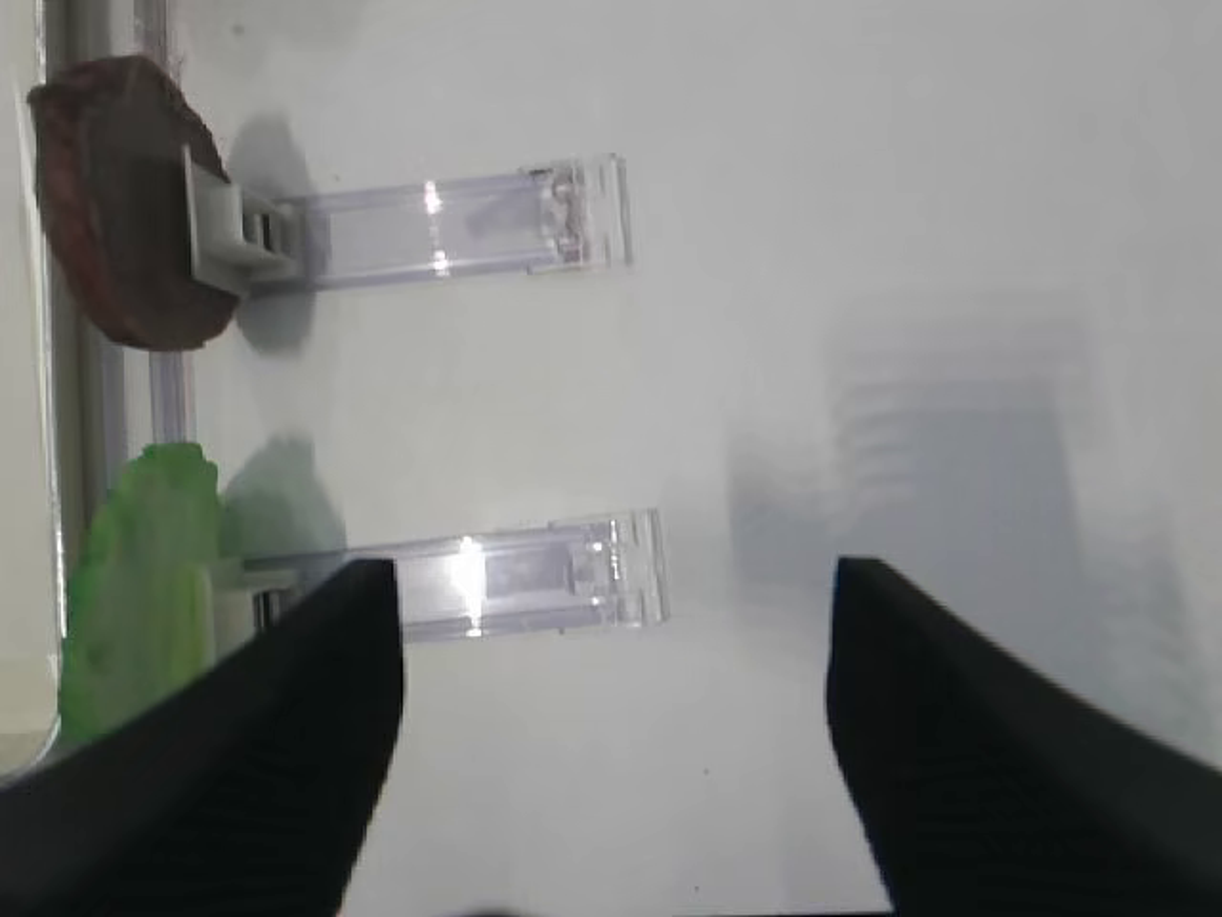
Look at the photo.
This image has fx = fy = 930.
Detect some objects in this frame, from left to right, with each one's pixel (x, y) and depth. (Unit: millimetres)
- brown toy meat patty: [111, 134], 266 mm
- green toy lettuce: [140, 627], 260 mm
- white tray: [930, 287], 320 mm

